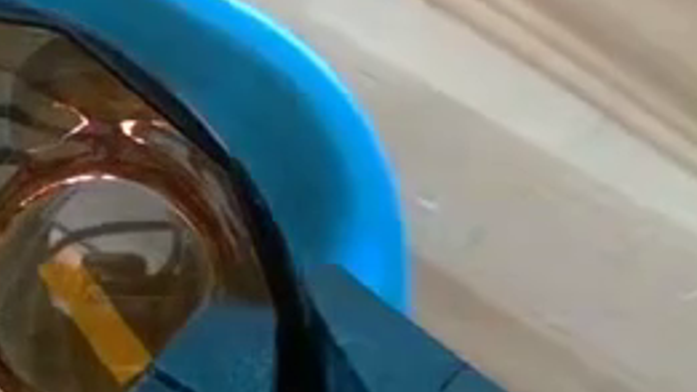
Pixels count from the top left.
I need to know: is the spot at pixel (220,350) nearer the camera than the spot at pixel (233,44) is? Yes or no?
Yes
what depth is the spot at pixel (474,244) at
[mm] Just the number.
216
Find the distance between the spot at pixel (690,4) and the camera. [mm] Just the number.
218
